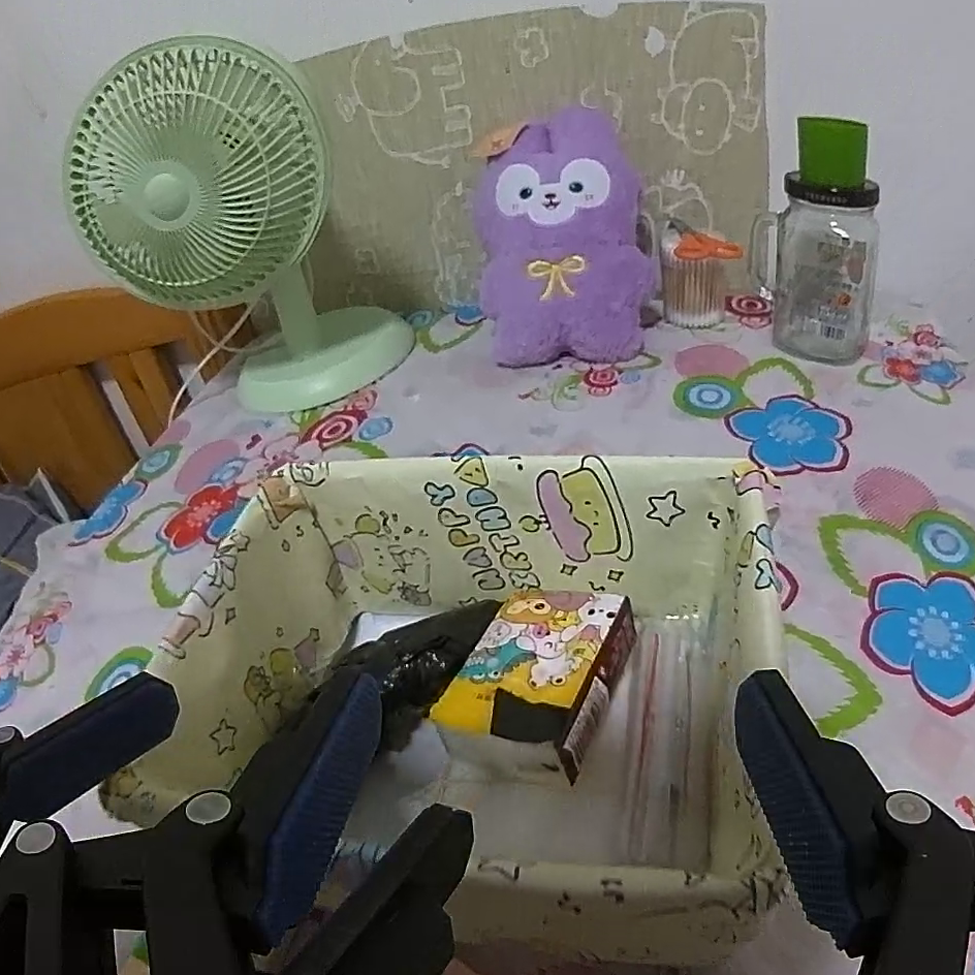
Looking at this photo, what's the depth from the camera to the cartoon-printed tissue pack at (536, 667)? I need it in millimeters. Somewhere near 214 mm.
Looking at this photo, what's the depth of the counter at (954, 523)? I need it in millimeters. Somewhere near 314 mm.
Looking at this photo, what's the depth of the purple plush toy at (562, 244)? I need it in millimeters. Somewhere near 448 mm.
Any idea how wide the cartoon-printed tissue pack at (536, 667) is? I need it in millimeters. Probably around 50 mm.
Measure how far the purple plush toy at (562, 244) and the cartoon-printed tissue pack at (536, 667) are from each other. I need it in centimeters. approx 34.8 cm
